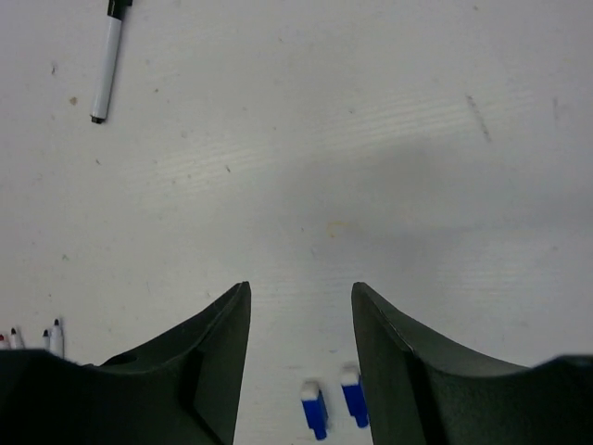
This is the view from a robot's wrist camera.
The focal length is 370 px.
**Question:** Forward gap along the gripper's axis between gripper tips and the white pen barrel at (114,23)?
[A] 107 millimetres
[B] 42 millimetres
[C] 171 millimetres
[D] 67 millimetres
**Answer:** [C] 171 millimetres

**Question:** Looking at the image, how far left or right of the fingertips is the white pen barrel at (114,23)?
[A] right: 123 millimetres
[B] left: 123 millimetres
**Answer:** [B] left: 123 millimetres

